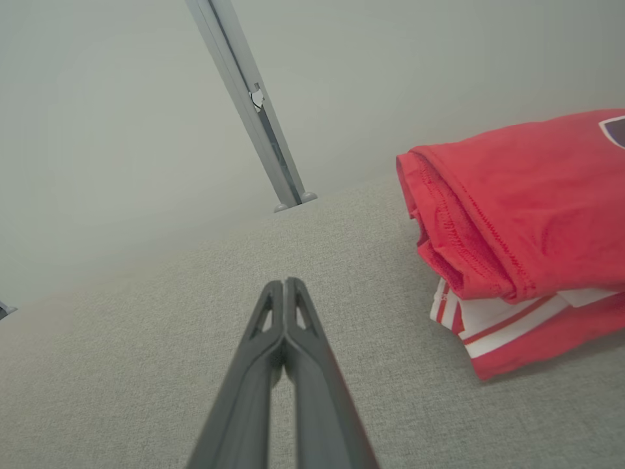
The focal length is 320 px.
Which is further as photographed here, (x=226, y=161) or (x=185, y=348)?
(x=226, y=161)

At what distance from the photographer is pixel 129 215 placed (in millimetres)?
800

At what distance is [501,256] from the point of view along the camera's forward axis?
17.7cm

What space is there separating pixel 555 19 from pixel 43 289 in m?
1.416

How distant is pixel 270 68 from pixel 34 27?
0.464 metres

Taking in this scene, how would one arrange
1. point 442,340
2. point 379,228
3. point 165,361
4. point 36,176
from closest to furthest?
point 442,340
point 165,361
point 379,228
point 36,176

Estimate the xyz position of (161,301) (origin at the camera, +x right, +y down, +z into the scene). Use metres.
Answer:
(-0.190, 0.083, 0.383)

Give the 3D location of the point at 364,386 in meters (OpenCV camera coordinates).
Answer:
(0.035, 0.105, 0.220)

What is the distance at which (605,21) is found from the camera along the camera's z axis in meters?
0.632

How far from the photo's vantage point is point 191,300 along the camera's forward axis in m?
0.363

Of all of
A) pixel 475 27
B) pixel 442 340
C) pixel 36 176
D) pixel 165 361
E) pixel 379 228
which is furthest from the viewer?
pixel 36 176

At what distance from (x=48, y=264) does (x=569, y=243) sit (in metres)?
1.140

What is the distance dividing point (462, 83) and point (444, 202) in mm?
582

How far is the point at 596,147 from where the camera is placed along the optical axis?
224 millimetres

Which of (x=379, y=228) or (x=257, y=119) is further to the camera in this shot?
(x=257, y=119)

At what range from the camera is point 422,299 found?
0.860 ft

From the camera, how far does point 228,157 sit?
2.425 ft

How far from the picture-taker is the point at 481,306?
0.205 metres

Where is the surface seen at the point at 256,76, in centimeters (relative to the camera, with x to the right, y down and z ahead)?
(-11.6, -31.8, 66.7)

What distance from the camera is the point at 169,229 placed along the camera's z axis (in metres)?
0.827

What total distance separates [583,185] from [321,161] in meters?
0.597

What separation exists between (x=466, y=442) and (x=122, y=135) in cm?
80.4

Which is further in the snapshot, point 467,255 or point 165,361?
point 165,361
